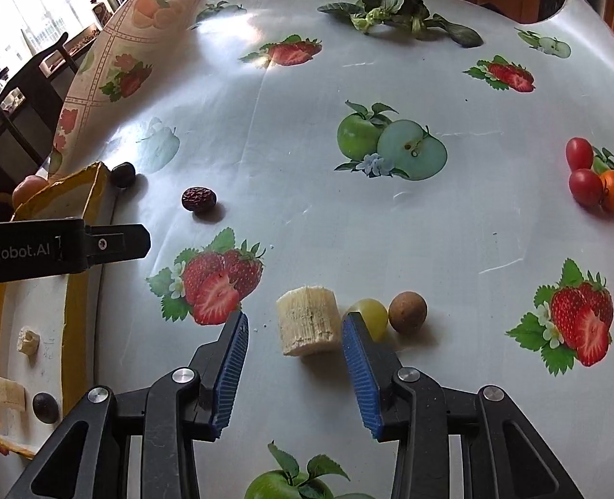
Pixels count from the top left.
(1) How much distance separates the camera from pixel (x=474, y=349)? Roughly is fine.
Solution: Approximately 0.14 m.
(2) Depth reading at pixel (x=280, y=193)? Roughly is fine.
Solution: Somewhere near 0.22 m.
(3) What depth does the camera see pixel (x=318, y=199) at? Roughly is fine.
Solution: About 0.21 m from the camera.
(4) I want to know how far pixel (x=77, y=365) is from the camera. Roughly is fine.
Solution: Pixel (x=77, y=365) sits about 0.15 m away.
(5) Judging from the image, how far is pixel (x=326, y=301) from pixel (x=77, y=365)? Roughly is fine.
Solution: My estimate is 0.19 m.
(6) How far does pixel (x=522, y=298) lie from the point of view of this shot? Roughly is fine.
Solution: Looks like 0.15 m.
